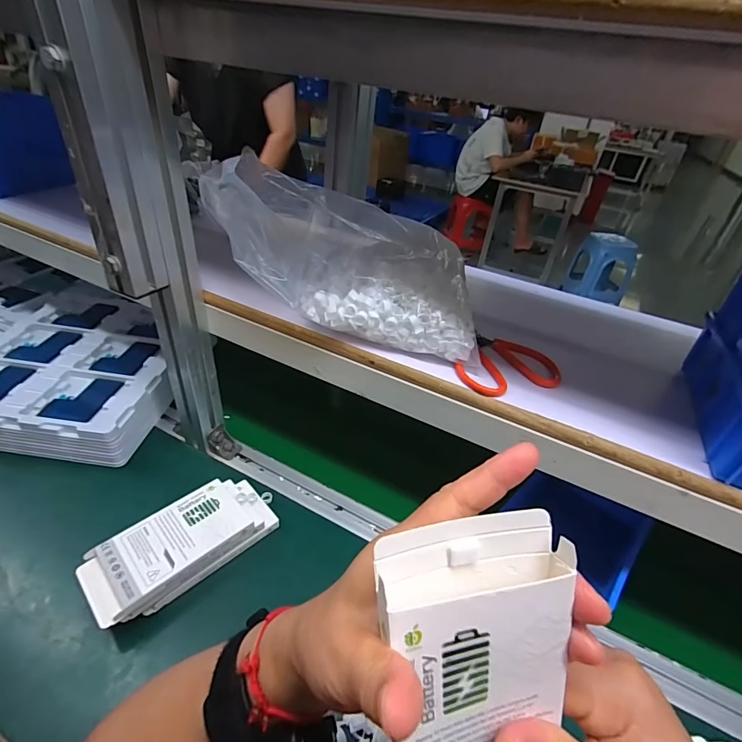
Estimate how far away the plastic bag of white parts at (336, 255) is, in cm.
42.4
